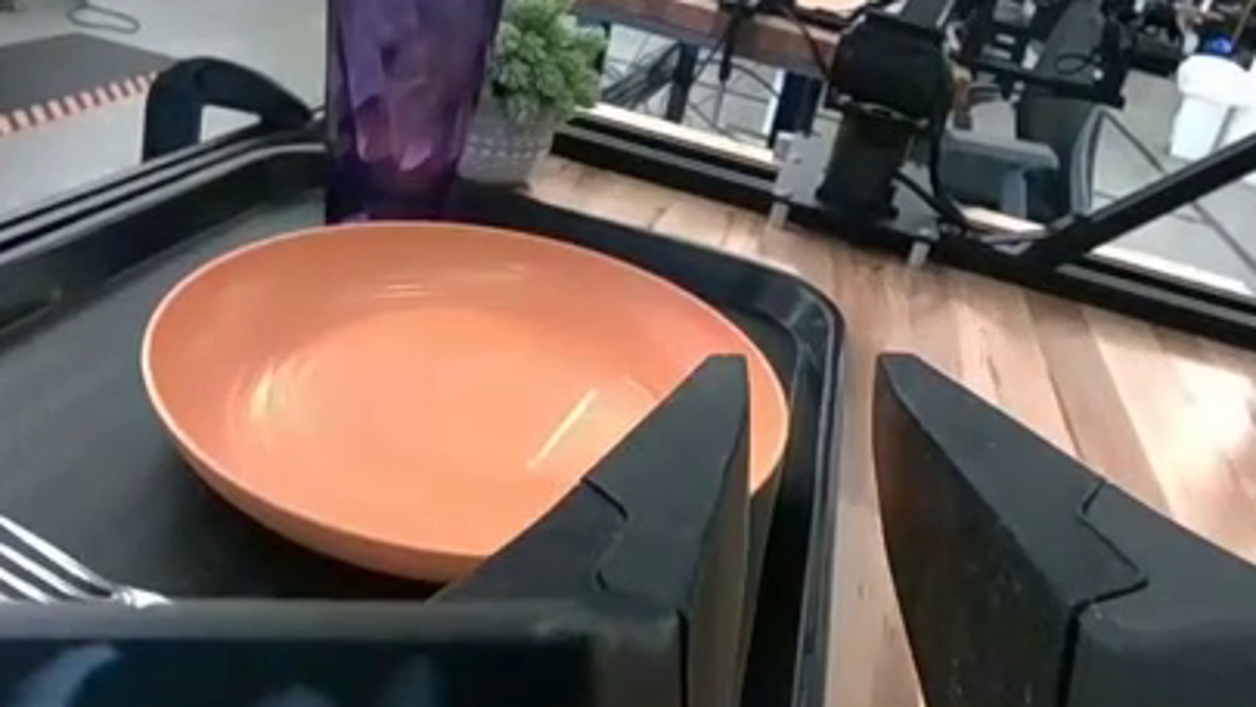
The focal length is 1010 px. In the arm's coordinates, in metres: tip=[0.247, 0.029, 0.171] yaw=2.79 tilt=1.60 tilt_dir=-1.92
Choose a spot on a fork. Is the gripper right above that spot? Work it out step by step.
Fork: pixel (44, 578)
Going straight down, the gripper lands: below the image
Gap right in the image ≈ -0.176 m
Gap up in the image ≈ 0.148 m
Image right, in the arm's axes = (cos(yaw), sin(yaw)) = (cos(2.79), sin(2.79)) = (-0.939, 0.344)
Image up, in the arm's axes = (-sin(yaw), cos(yaw)) = (-0.344, -0.939)
Move = gap right × image right + gap up × image up = -0.176 × (-0.939, 0.344) + 0.148 × (-0.344, -0.939) = (0.114, -0.200) m
New position = tip + move = (0.247, 0.029) + (0.114, -0.200) = (0.361, -0.171) m
Distance to move = √(0.114² + (-0.200)²) = 0.230 m
Lined up (within 0.02 m)? 0.230 ≥ 0.02, so no
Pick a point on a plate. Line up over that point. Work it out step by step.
Plate: pixel (401, 370)
Going straight down, the gripper lands: below the image
Gap right in the image ≈ -0.117 m
Gap up in the image ≈ 0.297 m
Image right, in the arm's axes = (cos(yaw), sin(yaw)) = (cos(2.79), sin(2.79)) = (-0.939, 0.344)
Image up, in the arm's axes = (-sin(yaw), cos(yaw)) = (-0.344, -0.939)
Move = gap right × image right + gap up × image up = -0.117 × (-0.939, 0.344) + 0.297 × (-0.344, -0.939) = (0.008, -0.319) m
New position = tip + move = (0.247, 0.029) + (0.008, -0.319) = (0.255, -0.290) m
Distance to move = √(0.008² + (-0.319)²) = 0.319 m
Lined up before moving (within 0.02 m)? 0.319 ≥ 0.02, so no
